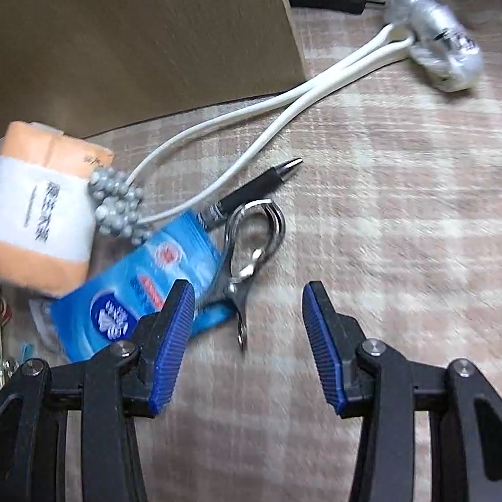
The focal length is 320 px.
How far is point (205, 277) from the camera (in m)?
0.173
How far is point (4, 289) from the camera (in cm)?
26.5
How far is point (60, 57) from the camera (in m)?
0.161
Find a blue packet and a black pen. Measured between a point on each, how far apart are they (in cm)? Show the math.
Blue packet: pixel (102, 312), depth ≈ 16.7 cm
Black pen: pixel (267, 182), depth ≈ 18.1 cm
Offset across the image ≈ 12.5 cm
Depth offset = 18.1 - 16.7 = 1.4 cm
Total distance = sqrt(offset across the image^2 + depth offset^2) = sqrt(12.5^2 + 1.4^2) = 12.6 cm
